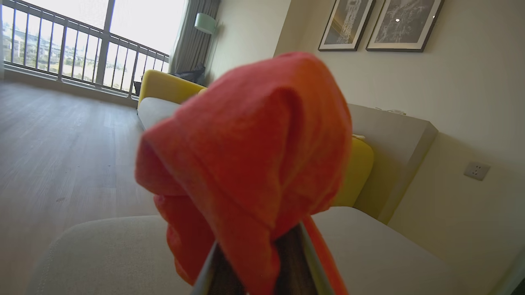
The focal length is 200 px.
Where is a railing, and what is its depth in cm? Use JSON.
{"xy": [41, 51], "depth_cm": 233.3}
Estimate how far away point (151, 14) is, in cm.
286.3
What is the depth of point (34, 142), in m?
1.192
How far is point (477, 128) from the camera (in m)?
0.964
